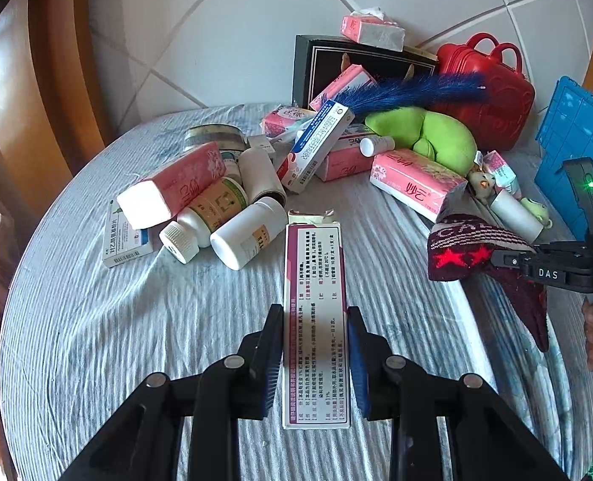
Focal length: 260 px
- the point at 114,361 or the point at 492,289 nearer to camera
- The point at 114,361.
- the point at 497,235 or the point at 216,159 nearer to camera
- The point at 497,235.
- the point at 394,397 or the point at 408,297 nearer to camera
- The point at 394,397.
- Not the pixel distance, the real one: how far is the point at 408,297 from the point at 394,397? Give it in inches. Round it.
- 8 in.
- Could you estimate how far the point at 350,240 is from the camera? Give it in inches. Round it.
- 12 in.
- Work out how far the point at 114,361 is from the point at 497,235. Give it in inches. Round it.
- 16 in.
